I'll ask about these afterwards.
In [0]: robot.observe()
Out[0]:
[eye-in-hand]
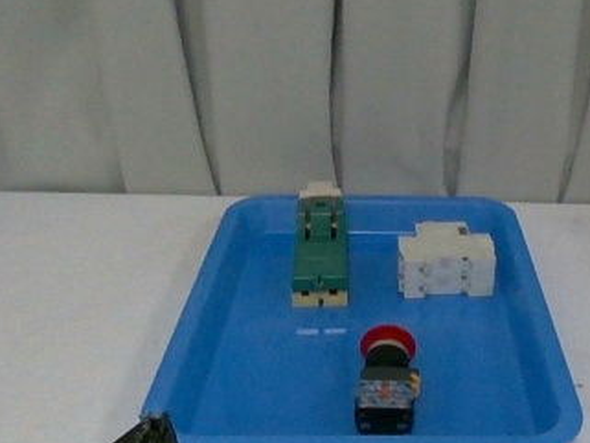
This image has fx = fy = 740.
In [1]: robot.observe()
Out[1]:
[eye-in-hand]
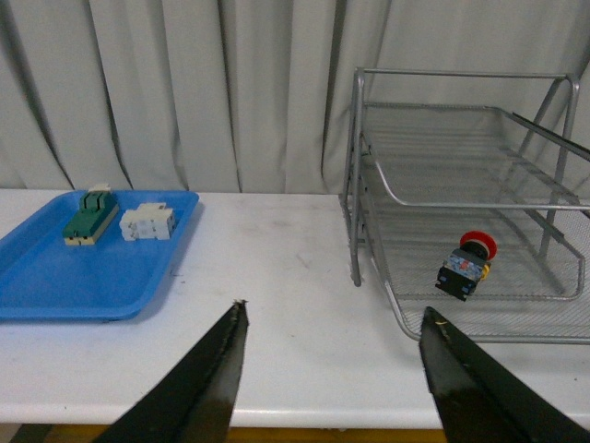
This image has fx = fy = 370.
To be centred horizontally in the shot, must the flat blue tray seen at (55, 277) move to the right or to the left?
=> right
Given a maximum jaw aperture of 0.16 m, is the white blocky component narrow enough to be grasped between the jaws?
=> yes
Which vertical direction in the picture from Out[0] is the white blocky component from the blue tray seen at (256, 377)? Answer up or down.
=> up
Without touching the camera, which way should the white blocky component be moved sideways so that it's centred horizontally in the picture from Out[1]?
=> right
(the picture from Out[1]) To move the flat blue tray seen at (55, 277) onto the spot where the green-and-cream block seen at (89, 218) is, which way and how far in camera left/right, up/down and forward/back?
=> 0.001 m right, 0.086 m up and 0.086 m forward
